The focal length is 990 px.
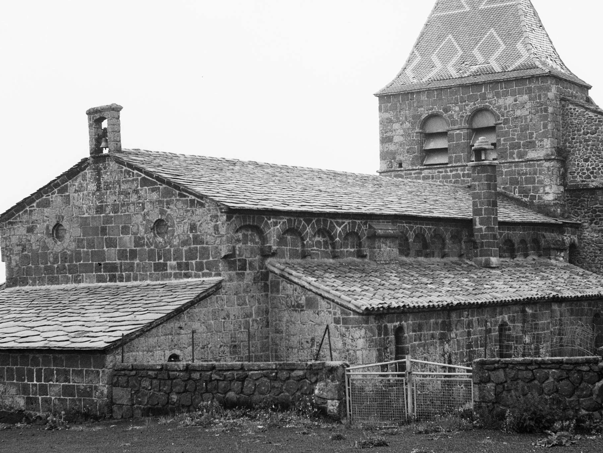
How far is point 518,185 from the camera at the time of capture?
38.0 m

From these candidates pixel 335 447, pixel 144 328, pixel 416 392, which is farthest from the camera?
pixel 144 328

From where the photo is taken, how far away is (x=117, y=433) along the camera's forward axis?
16723mm

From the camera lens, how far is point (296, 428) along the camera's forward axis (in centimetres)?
1622

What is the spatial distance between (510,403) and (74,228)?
13.7 m

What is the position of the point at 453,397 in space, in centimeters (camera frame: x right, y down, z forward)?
(261, 294, 1699)

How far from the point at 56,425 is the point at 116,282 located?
6450 millimetres

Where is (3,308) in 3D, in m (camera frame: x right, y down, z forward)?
(-7.22, 1.99, 24.37)

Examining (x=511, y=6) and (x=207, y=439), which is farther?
(x=511, y=6)

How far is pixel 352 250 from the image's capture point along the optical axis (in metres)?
26.6

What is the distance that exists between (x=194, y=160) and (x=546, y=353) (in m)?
11.6

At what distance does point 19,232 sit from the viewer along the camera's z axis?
86.4 feet

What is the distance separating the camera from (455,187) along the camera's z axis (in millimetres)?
35794

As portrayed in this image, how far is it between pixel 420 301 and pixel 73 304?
817 cm

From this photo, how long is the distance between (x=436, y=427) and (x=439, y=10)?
94.8 feet

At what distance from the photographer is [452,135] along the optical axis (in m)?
38.8

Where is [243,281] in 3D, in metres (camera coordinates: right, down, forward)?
(-1.36, 1.29, 23.44)

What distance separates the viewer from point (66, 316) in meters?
22.2

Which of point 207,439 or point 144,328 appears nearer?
point 207,439

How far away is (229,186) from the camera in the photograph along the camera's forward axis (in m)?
24.9

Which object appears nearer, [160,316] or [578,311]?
[160,316]

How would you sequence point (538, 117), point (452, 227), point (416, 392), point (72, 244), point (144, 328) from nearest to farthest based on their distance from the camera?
point (416, 392) → point (144, 328) → point (72, 244) → point (452, 227) → point (538, 117)

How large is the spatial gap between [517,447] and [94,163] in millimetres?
14538
